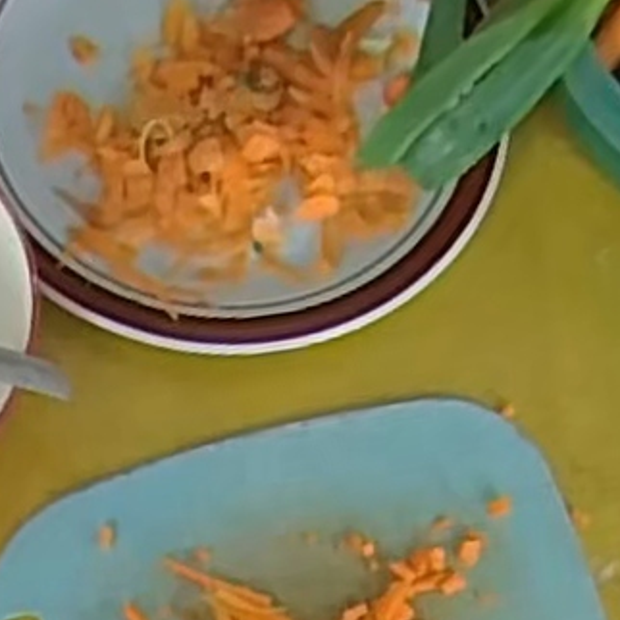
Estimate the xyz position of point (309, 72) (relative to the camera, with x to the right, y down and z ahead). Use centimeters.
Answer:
(-0.1, -10.4, 62.6)

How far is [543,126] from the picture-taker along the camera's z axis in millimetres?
652

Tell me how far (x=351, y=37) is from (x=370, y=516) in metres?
0.217

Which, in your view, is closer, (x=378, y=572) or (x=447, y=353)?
(x=378, y=572)

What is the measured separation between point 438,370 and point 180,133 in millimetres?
153

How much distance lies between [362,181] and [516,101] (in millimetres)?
75

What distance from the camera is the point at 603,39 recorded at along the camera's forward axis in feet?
2.032

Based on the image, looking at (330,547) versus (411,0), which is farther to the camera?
(411,0)

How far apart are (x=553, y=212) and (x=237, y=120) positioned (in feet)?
0.504

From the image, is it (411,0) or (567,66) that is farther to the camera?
(411,0)

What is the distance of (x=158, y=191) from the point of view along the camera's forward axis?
0.597m

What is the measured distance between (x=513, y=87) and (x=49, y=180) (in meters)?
0.194

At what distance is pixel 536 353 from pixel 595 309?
0.033 metres

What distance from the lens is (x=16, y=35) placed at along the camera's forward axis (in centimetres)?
61.4

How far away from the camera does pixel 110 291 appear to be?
573mm

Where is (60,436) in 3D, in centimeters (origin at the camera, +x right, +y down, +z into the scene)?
(-10.3, 5.2, 57.3)

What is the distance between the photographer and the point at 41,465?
1.867ft

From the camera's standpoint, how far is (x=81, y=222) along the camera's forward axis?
59.0cm

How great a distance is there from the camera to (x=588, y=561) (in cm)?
58.6

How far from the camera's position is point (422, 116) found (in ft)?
1.819

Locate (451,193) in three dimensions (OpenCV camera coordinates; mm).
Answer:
(59, -49, 607)
